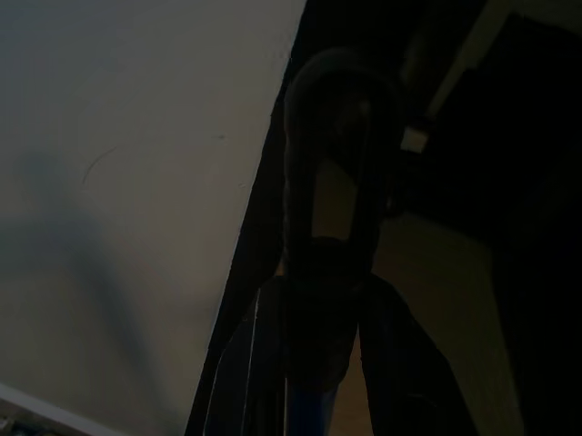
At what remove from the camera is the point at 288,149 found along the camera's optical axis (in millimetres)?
77

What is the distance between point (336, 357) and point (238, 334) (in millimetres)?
34

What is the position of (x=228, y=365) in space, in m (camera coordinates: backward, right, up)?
(-0.073, -0.013, -0.031)

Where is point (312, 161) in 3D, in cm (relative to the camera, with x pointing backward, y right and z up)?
(-7.5, 0.4, 1.0)

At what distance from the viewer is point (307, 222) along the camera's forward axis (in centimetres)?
8.6

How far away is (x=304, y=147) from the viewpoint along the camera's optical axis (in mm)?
74

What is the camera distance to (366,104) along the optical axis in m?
0.069

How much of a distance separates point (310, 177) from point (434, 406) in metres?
0.049

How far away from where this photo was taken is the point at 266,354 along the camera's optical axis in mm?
75

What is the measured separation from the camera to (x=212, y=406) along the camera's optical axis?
67 millimetres

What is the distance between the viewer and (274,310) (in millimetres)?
87

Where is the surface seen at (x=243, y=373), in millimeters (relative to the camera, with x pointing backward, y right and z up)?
(-71, -9, -32)

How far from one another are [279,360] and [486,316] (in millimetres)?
887

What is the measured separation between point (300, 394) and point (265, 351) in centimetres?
4.5

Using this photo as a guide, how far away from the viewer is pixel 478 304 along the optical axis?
0.837 meters

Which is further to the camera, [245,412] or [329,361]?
[329,361]

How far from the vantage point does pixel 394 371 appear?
0.238ft

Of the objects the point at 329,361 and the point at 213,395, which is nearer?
the point at 213,395
